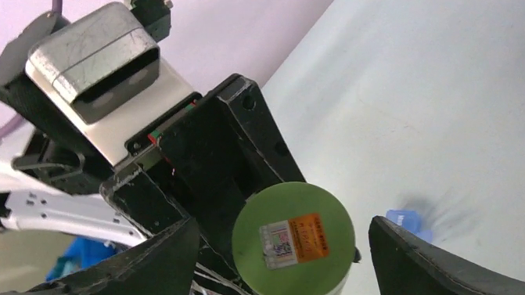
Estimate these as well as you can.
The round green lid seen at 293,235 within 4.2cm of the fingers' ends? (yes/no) Yes.
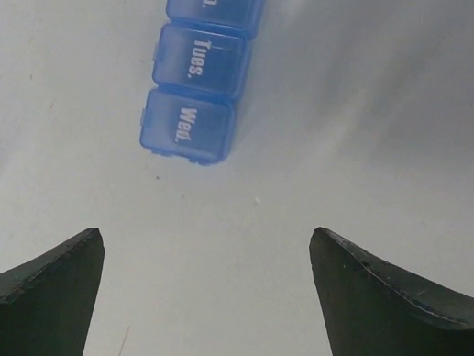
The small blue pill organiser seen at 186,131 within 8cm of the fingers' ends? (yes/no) Yes.
